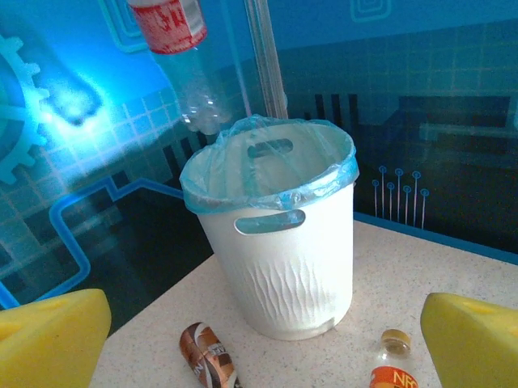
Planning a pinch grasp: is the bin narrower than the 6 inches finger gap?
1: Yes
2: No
2
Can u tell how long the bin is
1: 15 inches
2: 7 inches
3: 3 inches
1
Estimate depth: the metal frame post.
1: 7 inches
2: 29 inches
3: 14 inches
2
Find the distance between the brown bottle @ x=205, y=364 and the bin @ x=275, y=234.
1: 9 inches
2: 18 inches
1
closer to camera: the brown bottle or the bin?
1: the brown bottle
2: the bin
2
